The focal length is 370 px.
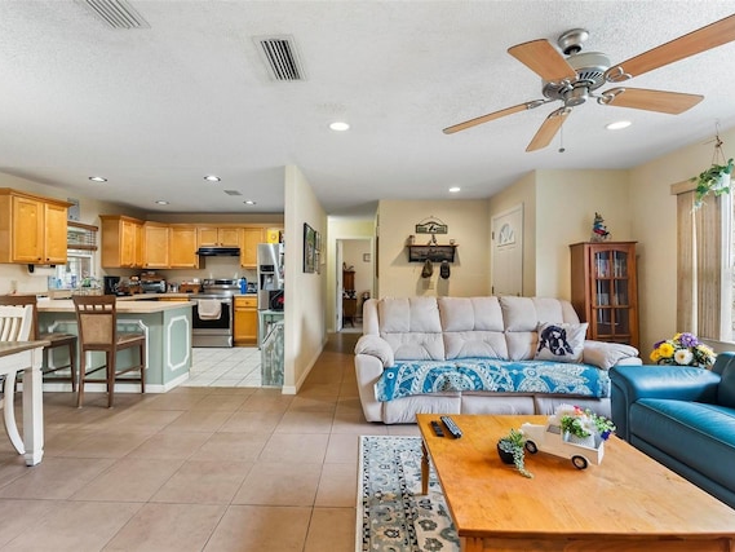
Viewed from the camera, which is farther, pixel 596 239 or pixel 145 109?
pixel 596 239

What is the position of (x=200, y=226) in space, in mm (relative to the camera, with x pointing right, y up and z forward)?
(-2985, 879, 6461)

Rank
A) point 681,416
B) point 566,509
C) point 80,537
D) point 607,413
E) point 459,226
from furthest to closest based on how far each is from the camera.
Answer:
point 459,226 > point 607,413 > point 681,416 > point 80,537 > point 566,509

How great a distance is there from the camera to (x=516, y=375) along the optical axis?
2933 millimetres

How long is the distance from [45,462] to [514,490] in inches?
110

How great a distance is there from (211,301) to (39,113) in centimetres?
381

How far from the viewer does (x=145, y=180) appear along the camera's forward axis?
4421 mm

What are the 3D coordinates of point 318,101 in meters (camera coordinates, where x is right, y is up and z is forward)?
(-0.32, 1.13, 2.37)

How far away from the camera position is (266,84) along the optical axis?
2152 millimetres

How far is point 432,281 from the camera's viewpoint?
5.59m

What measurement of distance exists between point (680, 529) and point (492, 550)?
57 centimetres

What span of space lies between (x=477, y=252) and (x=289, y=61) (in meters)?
4.31

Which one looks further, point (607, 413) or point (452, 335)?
point (452, 335)

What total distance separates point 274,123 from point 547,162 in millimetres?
2764

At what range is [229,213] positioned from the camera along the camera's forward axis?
6.80 m

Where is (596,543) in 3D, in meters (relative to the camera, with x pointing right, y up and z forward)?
(0.70, -0.82, 1.15)

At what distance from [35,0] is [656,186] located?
478 cm

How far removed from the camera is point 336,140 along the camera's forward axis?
10.1 ft

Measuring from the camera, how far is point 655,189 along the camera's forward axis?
3.72m

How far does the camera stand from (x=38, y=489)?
6.54 ft

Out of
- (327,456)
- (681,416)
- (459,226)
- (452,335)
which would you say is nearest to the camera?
(681,416)

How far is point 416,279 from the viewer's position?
5.56 metres

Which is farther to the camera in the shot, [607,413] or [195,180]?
[195,180]
